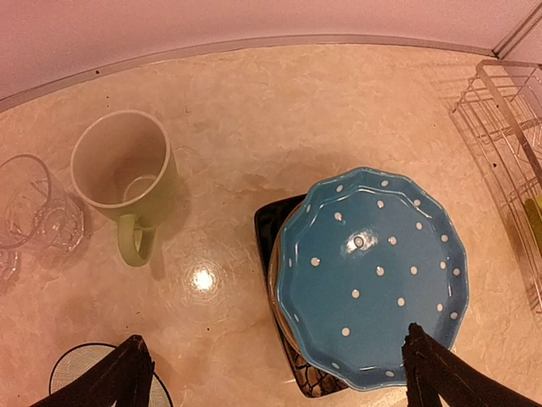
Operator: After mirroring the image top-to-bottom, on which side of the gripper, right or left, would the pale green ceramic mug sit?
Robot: Left.
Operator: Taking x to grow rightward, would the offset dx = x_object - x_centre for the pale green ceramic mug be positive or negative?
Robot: Negative.
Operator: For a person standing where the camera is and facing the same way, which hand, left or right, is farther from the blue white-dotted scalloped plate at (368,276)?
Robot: Left.
